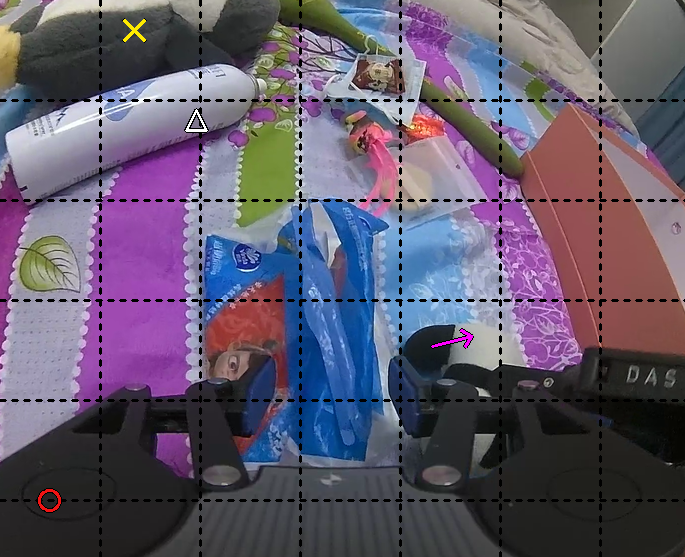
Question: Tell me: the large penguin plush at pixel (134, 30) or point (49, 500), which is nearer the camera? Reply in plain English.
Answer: Point (49, 500) sits closer.

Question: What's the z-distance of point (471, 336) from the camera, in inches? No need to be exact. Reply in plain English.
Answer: Point (471, 336) sits about 9 inches away.

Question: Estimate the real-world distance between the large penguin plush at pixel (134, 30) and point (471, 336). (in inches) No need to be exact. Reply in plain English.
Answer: About 14 inches.

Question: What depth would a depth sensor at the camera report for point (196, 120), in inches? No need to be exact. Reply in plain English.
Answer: Point (196, 120) sits about 10 inches away.

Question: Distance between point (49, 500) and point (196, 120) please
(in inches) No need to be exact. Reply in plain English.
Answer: That's roughly 11 inches.

